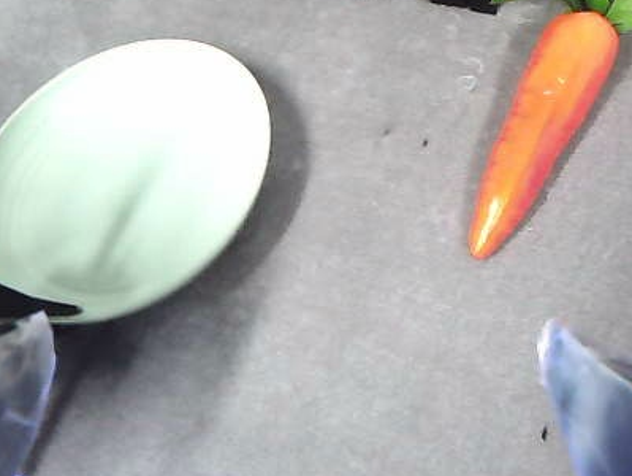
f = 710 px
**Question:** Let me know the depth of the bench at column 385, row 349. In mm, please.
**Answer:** 362 mm.

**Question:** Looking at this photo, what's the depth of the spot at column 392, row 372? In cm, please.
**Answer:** 35.6 cm.

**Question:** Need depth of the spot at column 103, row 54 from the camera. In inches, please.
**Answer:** 18.5 in.

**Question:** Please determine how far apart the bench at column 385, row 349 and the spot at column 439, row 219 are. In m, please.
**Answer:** 0.076 m.

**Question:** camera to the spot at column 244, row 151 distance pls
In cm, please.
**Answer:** 42.5 cm.

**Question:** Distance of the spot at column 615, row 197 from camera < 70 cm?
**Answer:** Yep.

